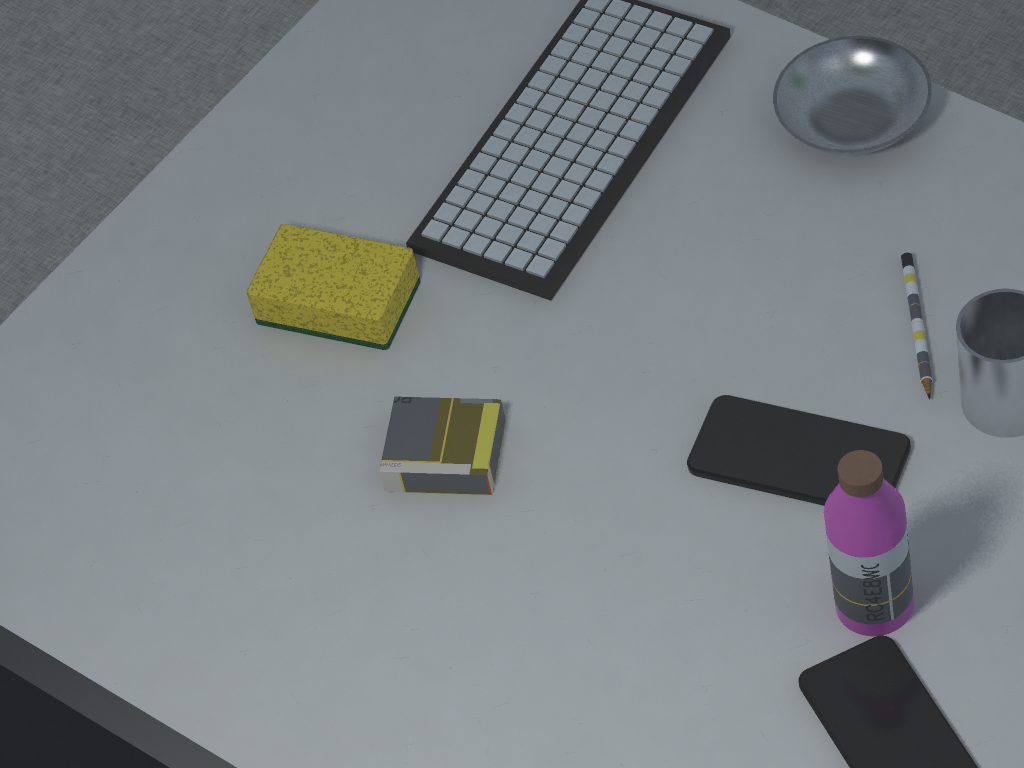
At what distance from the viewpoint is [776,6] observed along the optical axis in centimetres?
374.1

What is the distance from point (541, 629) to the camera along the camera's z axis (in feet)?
8.084

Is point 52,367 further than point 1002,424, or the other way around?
point 52,367

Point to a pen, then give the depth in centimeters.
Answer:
(917, 322), 257.7 centimeters

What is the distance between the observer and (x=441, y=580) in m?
2.503

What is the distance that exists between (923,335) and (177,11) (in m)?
1.518

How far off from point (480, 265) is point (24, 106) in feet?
4.180

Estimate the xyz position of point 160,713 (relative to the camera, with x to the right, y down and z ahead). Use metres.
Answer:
(-0.252, 0.236, 2.467)

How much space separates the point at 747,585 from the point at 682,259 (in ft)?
1.027

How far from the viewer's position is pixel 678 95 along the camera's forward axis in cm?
274.7

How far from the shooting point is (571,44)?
279.5 cm

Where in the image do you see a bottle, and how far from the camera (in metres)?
[868, 548], 2.337 metres

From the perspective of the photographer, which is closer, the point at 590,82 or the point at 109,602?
the point at 109,602

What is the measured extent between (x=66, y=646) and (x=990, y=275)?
0.746 metres

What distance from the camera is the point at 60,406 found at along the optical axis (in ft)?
8.720

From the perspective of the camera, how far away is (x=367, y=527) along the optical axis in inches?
100.12

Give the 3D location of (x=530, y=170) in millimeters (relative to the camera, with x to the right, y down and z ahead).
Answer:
(15, -169, 2716)

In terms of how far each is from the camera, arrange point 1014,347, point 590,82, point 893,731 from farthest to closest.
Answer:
1. point 590,82
2. point 1014,347
3. point 893,731

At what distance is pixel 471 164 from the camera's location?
272.9cm
